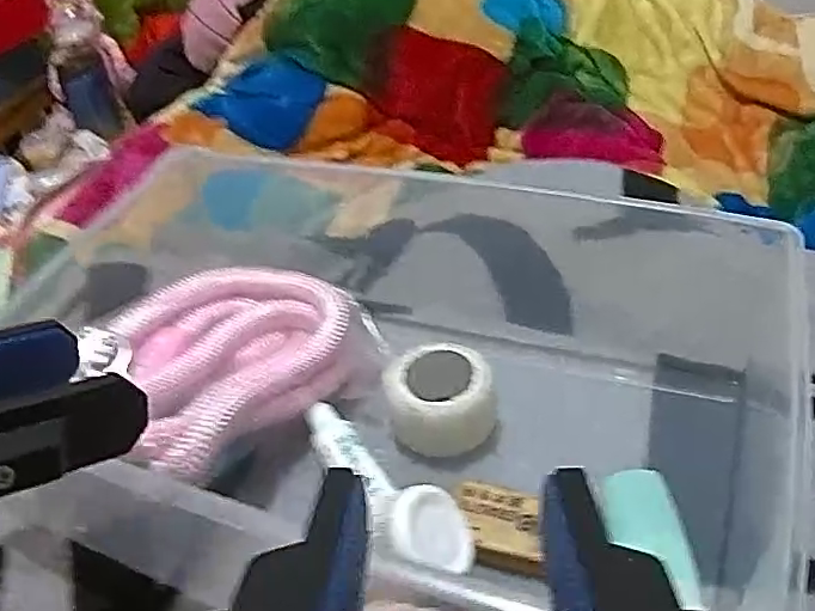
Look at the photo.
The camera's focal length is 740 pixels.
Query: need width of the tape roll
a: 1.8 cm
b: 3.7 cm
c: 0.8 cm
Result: b
